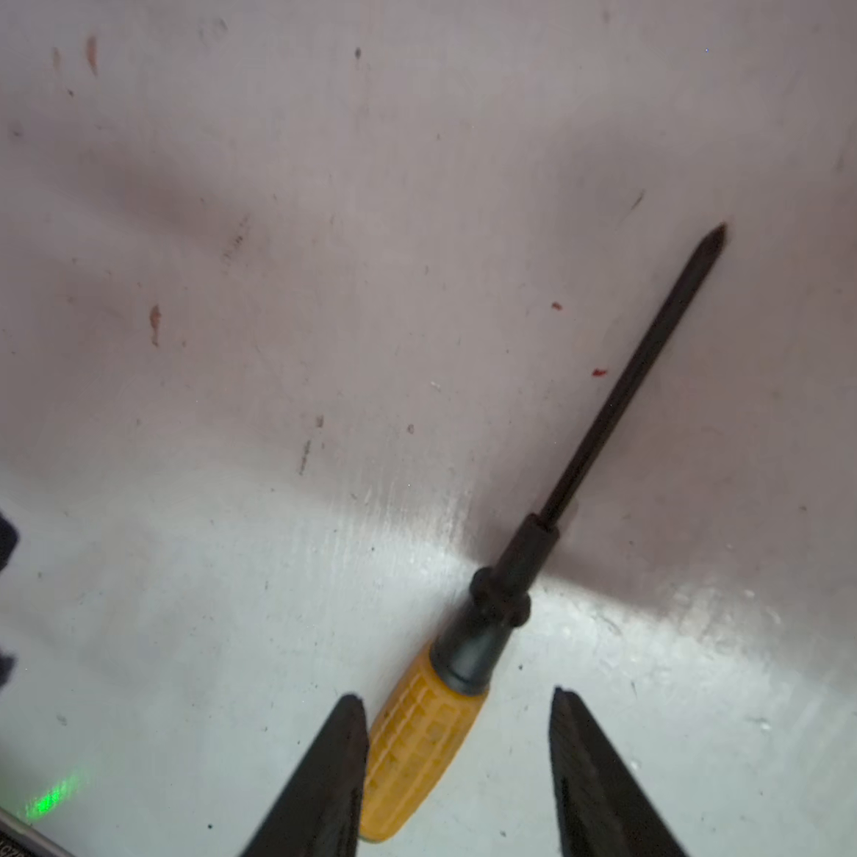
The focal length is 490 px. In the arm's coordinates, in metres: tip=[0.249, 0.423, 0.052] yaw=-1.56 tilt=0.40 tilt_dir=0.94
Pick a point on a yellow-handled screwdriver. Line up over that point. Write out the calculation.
Yellow-handled screwdriver: pixel (426, 718)
Going straight down, the gripper lands at: (473, 654)
Offset right in the picture ≈ -0.010 m
Offset up in the picture ≈ -0.016 m
Picture right, in the arm's axes = (cos(yaw), sin(yaw)) = (cos(-1.56), sin(-1.56)) = (0.011, -1.000)
Picture up, in the arm's axes = (-sin(yaw), cos(yaw)) = (1.000, 0.011)
Move = offset right · picture right + offset up · picture up = -0.010 · (0.011, -1.000) + (-0.016) · (1.000, 0.011) = (-0.016, 0.010) m
New position = tip + move = (0.249, 0.423) + (-0.016, 0.010) = (0.233, 0.433) m
Length of the move = √((-0.016)² + 0.010²) = 0.019 m
Lined up already (within 0.02 m)? 0.019 < 0.02, so yes
